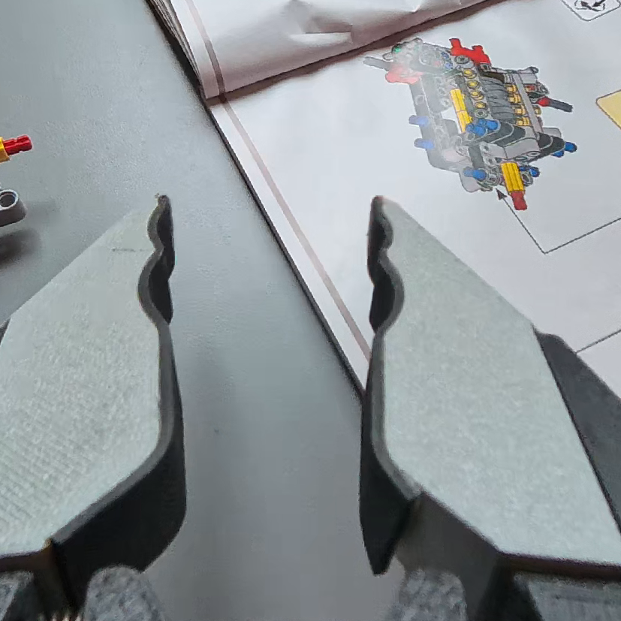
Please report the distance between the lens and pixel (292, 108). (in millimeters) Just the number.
206
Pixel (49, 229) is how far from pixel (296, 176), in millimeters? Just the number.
83
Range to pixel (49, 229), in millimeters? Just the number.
191
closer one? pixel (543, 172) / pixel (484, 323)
pixel (484, 323)
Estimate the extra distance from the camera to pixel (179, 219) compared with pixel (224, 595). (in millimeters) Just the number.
41
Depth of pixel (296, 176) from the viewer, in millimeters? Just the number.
195
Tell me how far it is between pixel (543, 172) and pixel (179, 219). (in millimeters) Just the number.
118
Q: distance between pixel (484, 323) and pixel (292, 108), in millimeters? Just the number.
135
